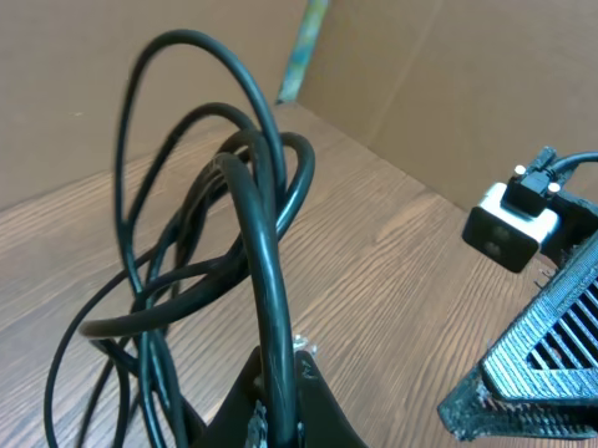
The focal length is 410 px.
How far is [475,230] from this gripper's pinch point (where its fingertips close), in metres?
0.17

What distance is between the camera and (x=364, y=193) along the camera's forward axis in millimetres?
787

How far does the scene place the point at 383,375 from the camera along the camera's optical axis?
0.52 metres

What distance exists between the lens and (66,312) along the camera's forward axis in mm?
447

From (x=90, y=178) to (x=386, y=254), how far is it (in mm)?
482

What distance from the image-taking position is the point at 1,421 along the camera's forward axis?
1.180 feet

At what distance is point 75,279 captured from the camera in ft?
1.57

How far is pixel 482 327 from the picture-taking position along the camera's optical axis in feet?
2.06

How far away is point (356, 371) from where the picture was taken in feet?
1.67

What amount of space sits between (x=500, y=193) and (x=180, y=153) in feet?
1.92

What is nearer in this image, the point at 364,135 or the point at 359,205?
the point at 359,205

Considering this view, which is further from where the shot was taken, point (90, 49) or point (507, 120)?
point (507, 120)

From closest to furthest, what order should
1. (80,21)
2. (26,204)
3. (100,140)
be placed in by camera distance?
1. (80,21)
2. (26,204)
3. (100,140)

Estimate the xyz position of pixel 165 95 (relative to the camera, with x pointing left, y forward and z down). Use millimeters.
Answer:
(210, 630, -203)

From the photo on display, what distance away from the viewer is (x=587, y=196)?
714mm

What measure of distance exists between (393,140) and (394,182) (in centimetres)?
9.7

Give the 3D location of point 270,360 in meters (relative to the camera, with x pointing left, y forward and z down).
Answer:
(0.005, 0.072, 0.024)

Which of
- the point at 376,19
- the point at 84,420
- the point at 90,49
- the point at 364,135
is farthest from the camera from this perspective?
the point at 364,135

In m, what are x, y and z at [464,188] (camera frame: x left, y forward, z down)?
(-0.336, 0.832, -0.072)

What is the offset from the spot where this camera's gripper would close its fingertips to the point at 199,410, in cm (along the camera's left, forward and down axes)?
(10.0, 32.3, 16.1)

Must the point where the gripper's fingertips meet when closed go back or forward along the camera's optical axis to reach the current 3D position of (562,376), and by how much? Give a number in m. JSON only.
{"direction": "forward", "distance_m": 0.039}

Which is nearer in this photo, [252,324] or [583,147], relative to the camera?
[252,324]

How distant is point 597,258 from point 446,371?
0.45 metres

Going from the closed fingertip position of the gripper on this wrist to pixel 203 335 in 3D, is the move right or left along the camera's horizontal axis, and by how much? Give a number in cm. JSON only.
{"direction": "left", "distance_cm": 11.0}

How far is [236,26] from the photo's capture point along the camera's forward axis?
2.189ft

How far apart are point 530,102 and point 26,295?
80.2 centimetres

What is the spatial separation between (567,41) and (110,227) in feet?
2.44
